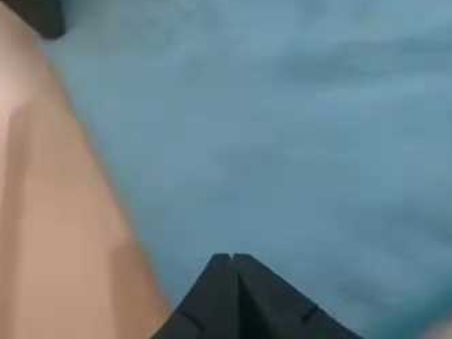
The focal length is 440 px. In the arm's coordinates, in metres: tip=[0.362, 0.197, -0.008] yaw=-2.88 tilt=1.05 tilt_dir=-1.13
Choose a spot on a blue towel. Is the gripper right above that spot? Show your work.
Blue towel: at (346, 101)
Where the gripper would land: (243, 297)
Error right in the image ≈ 0.042 m
Error up in the image ≈ 0.067 m
Image right, in the arm's axes = (cos(yaw), sin(yaw)) = (cos(-2.88), sin(-2.88)) = (-0.966, -0.259)
Image up, in the arm's axes = (-sin(yaw), cos(yaw)) = (0.259, -0.966)
Move = error right × image right + error up × image up = 0.042 × (-0.966, -0.259) + 0.067 × (0.259, -0.966) = (-0.023, -0.076) m
Target = tip + move = (0.362, 0.197) + (-0.023, -0.076) = (0.339, 0.121) m
Length of the move = √((-0.023)² + (-0.076)²) = 0.079 m
Lined up (within 0.02 m)? 0.079 ≥ 0.02, so no
